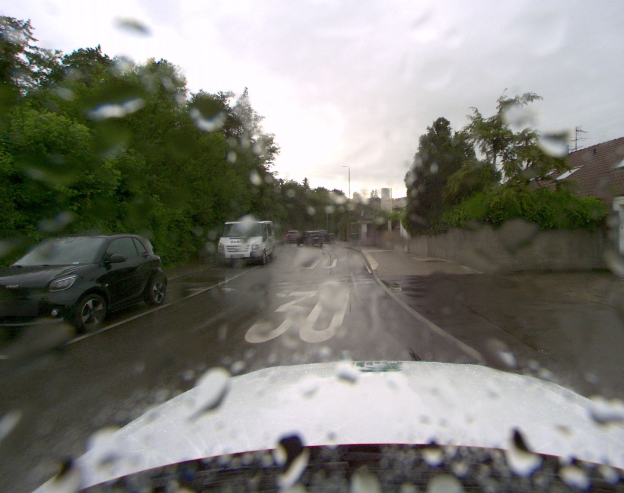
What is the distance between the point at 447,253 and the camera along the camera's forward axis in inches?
524

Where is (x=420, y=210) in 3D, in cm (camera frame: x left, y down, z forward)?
(-474, -152, 1488)

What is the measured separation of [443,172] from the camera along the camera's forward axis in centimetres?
1274

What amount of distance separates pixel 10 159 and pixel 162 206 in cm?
643

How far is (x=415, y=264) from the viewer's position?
1223 centimetres

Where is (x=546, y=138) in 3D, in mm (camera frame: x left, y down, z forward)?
(-6955, -3143, 9563)

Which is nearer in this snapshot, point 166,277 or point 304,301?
point 304,301

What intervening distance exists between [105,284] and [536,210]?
10.7 meters

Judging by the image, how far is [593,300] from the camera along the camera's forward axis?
20.5 ft

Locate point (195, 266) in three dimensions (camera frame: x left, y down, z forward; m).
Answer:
(4.49, 0.77, 15.59)

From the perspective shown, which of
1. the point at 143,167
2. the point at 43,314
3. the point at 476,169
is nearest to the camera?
the point at 43,314

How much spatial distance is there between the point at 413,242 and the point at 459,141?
6.60 m

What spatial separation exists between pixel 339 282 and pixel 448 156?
692cm

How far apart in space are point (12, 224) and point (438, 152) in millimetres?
12287

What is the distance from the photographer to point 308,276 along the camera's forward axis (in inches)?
462

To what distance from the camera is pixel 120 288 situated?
713cm

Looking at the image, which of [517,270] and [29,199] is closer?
[29,199]

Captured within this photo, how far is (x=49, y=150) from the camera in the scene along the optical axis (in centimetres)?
1033

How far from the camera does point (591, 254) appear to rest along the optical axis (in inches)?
403

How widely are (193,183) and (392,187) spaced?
10.8 metres

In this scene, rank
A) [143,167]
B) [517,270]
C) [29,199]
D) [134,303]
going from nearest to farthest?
[134,303] < [29,199] < [517,270] < [143,167]

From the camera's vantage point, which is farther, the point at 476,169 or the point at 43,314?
the point at 476,169

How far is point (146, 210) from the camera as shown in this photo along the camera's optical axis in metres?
13.2
